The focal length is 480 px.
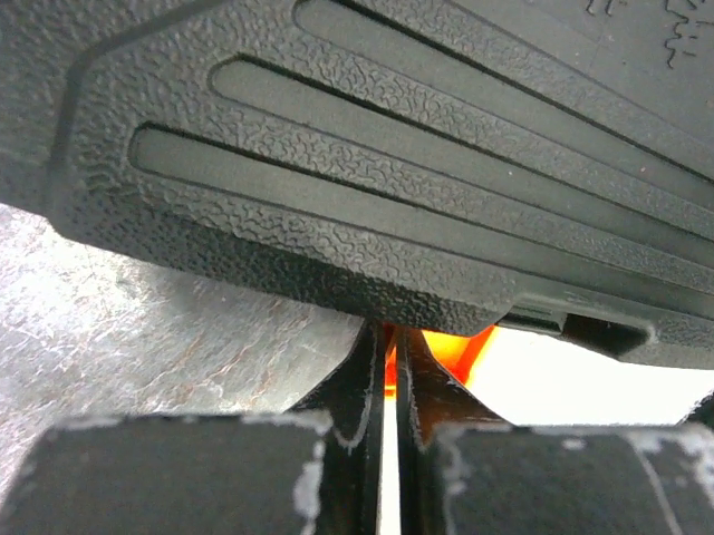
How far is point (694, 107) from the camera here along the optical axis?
0.313 feet

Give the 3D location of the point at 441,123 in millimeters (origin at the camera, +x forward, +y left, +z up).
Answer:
(76, -14, 23)

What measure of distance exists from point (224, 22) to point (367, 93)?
0.021 meters

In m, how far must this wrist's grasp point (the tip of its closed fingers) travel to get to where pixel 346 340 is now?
0.016

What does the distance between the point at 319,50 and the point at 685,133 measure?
0.259 ft

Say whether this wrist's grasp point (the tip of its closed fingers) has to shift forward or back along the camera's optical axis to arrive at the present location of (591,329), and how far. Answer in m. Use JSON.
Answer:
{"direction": "back", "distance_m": 0.036}

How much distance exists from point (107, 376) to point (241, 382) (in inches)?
1.38

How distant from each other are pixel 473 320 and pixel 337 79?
0.048m

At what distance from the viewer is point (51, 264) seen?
0.123 metres

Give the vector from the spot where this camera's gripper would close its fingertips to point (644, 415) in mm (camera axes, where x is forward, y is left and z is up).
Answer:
(72, -128, -53)

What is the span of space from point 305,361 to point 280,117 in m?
0.098

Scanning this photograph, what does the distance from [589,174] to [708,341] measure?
0.198 feet

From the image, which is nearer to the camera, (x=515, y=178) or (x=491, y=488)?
(x=491, y=488)

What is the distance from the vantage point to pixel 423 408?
0.258 ft

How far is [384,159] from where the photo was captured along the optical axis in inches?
2.96

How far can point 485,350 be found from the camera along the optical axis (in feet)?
0.565

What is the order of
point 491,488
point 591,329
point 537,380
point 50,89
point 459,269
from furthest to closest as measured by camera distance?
point 537,380
point 591,329
point 459,269
point 50,89
point 491,488

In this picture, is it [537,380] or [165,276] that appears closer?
[165,276]

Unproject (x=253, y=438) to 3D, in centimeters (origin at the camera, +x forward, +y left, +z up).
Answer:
(3.4, 0.7, -1.2)

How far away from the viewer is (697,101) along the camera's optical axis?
0.313ft

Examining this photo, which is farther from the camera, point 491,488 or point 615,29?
point 615,29

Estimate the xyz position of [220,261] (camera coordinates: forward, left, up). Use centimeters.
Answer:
(7.3, 2.0, 0.1)

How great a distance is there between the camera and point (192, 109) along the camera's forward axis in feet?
0.212

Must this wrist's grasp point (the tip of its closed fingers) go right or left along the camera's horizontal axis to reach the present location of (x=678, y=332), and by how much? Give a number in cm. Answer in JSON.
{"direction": "right", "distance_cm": 6.4}

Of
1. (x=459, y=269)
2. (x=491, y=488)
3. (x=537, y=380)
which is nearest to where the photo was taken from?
(x=491, y=488)

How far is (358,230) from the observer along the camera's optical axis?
76mm

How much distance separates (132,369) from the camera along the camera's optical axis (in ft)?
0.445
